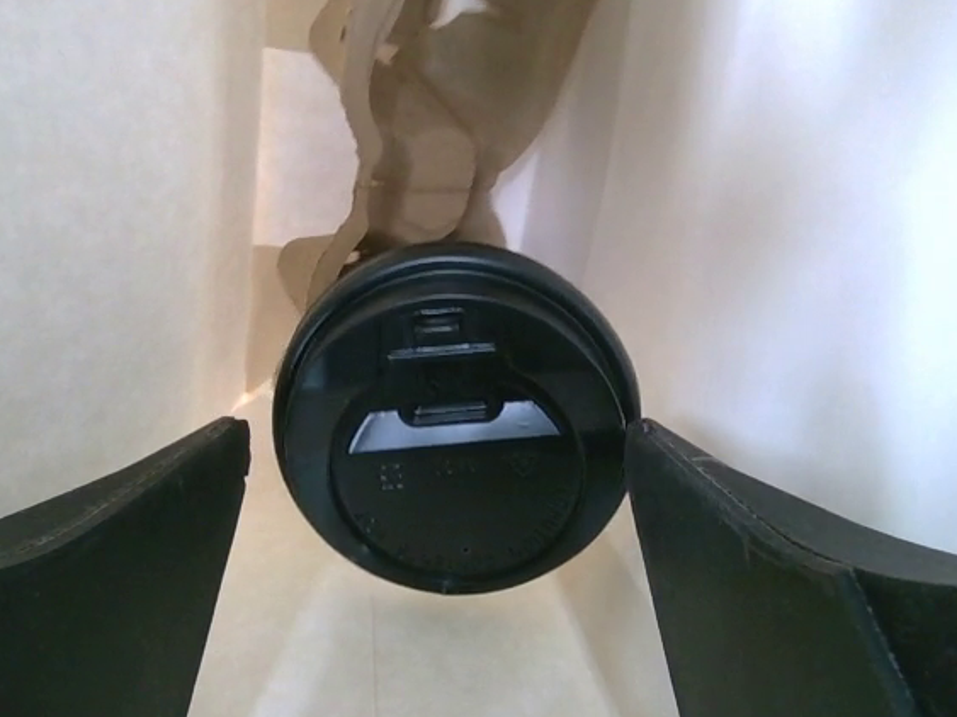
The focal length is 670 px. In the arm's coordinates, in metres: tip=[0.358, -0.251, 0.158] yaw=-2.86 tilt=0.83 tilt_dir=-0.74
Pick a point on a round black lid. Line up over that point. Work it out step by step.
Round black lid: pixel (458, 440)
Going straight down, the gripper lands at: (435, 436)
Offset right in the image ≈ 0.008 m
Offset up in the image ≈ 0.002 m
Image right, in the arm's axes = (cos(yaw), sin(yaw)) = (cos(-2.86), sin(-2.86)) = (-0.961, -0.278)
Image up, in the arm's axes = (-sin(yaw), cos(yaw)) = (0.278, -0.961)
Move = offset right × image right + offset up × image up = 0.008 × (-0.961, -0.278) + 0.002 × (0.278, -0.961) = (-0.007, -0.004) m
Goal = tip + move = (0.358, -0.251) + (-0.007, -0.004) = (0.351, -0.255) m
Length of the move = √((-0.007)² + (-0.004)²) = 0.008 m
Already lined up (within 0.02 m)? 0.008 < 0.02, so yes
